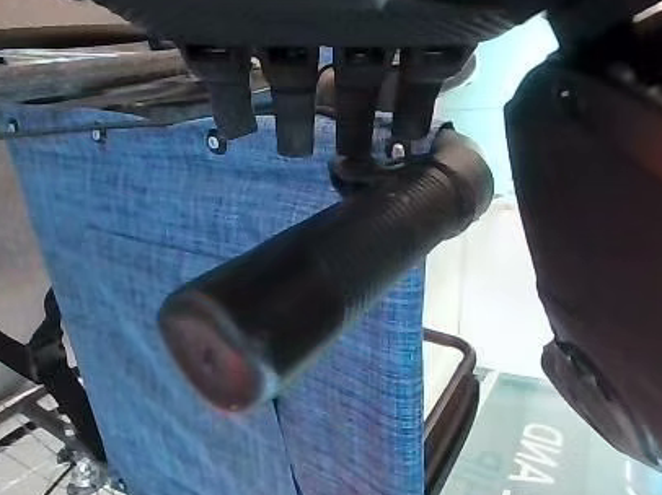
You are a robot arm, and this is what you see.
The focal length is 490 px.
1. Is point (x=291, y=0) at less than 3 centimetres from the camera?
no
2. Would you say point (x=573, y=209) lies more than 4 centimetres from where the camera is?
yes
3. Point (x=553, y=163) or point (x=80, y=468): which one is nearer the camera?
point (x=553, y=163)
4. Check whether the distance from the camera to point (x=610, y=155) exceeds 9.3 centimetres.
no
